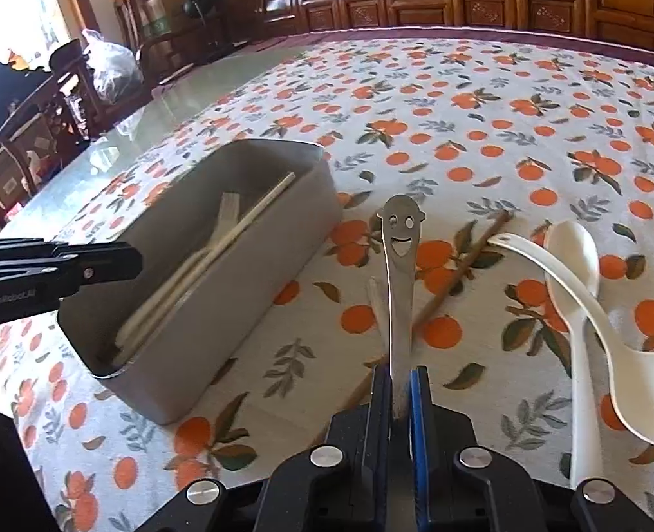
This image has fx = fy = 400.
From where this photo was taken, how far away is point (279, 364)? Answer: I'd estimate 21.7 centimetres.
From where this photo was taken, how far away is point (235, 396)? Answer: I'd estimate 21.0 centimetres.
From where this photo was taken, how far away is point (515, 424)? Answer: I'd estimate 15.4 centimetres.
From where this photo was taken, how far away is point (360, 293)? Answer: I'd estimate 23.7 centimetres.
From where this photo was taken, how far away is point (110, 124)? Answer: I'd estimate 142.0 centimetres.
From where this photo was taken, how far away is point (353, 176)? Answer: I'd estimate 33.0 centimetres.
